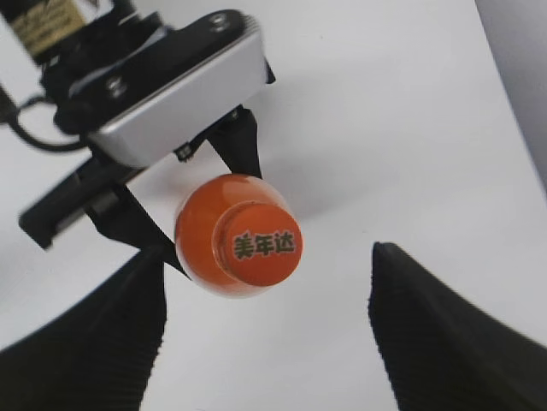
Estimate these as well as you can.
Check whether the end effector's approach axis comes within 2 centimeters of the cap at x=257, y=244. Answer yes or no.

yes

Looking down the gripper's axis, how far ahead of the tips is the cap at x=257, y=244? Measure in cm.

2.7 centimeters

